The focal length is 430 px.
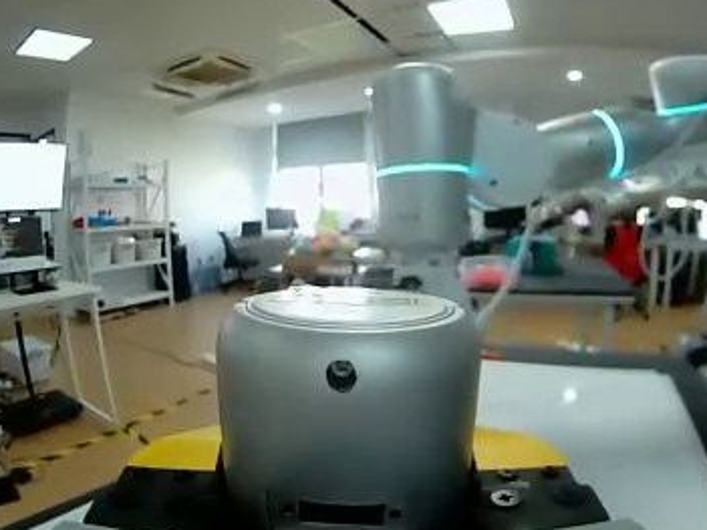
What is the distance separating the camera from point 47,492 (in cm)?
121.0

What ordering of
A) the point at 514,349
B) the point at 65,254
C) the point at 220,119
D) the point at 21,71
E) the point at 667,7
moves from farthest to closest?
1. the point at 220,119
2. the point at 65,254
3. the point at 21,71
4. the point at 667,7
5. the point at 514,349

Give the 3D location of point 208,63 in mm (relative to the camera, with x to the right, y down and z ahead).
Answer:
(-1455, -2000, 3750)

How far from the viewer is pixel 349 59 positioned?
3987mm

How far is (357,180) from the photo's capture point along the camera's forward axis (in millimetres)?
5311

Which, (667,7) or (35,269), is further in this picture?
(667,7)

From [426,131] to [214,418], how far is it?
6.905 feet

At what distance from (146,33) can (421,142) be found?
138.47 inches

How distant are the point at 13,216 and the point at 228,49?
2570 millimetres

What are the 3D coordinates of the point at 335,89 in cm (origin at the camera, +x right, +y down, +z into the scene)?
(-21.1, -202.1, 463.7)

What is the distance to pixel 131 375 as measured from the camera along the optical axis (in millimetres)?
2585

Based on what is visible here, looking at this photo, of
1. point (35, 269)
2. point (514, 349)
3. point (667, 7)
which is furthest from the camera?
point (667, 7)

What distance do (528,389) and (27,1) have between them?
3.42m

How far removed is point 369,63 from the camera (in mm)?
3992

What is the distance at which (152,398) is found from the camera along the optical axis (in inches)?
89.23

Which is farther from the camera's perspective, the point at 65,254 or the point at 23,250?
the point at 65,254

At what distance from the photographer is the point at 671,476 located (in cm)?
32.7

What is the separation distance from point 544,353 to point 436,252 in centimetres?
51.0

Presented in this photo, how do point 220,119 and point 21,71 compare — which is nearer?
point 21,71

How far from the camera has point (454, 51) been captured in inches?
142.25

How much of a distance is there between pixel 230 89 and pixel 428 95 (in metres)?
4.98

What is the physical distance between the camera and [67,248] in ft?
13.20

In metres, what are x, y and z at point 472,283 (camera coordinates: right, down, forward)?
(0.473, 0.075, 1.658)
